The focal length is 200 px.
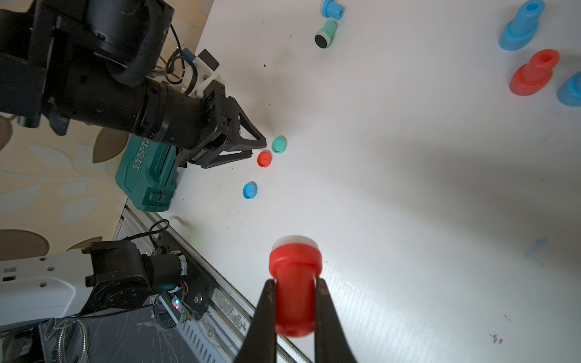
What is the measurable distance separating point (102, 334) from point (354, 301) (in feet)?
2.083

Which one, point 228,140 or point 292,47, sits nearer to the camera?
point 228,140

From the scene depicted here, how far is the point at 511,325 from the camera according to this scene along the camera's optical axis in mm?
183

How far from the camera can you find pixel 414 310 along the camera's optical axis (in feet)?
0.715

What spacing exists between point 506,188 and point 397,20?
0.240m

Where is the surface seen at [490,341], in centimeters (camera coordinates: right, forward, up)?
(18.0, 18.7, -14.1)

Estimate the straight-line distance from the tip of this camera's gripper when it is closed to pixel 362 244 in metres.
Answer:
0.182

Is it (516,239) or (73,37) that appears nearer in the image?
(73,37)

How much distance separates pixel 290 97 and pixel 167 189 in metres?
0.336

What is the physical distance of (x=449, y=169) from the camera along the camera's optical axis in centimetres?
22.6

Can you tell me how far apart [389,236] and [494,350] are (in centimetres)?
12.1

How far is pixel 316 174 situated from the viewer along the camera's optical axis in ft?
0.989

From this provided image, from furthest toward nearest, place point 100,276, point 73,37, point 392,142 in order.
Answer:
point 100,276 → point 392,142 → point 73,37

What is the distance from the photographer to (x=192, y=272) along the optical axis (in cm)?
38.0

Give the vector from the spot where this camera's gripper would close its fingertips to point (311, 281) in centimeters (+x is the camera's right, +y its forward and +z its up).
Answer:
(0.7, -0.5, 0.8)

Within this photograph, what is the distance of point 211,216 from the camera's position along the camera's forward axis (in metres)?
0.393

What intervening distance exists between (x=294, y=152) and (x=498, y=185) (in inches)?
9.60

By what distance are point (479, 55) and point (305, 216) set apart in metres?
0.275

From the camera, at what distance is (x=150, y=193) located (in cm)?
44.3

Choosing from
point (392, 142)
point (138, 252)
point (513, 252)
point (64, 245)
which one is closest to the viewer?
point (513, 252)

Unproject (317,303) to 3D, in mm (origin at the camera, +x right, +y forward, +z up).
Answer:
(9, 80, -46)

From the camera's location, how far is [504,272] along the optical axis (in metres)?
0.191

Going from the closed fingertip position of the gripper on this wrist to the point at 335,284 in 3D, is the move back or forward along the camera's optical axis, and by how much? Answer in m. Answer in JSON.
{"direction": "forward", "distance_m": 0.166}

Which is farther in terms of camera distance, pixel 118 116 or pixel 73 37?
pixel 118 116

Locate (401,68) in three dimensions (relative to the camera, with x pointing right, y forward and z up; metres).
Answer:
(0.141, 0.271, 0.136)

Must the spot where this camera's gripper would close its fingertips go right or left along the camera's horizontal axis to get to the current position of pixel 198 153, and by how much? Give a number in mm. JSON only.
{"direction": "left", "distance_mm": 121}

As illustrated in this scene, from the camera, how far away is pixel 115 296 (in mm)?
294
